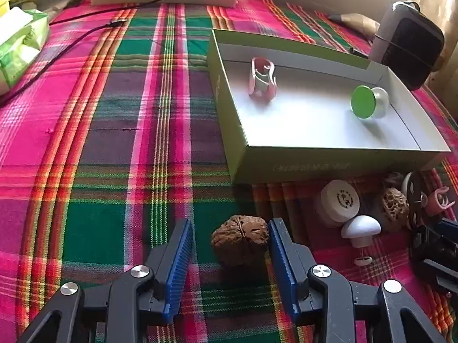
Prompt: What would you say the width of the walnut seen at (241, 241) is? Round it.
Response: 0.03 m

Prompt: i need the depth for the pink clip seen at (263, 84)
1. 0.10 m 2. 0.02 m 3. 0.20 m 4. 0.05 m
Response: 3

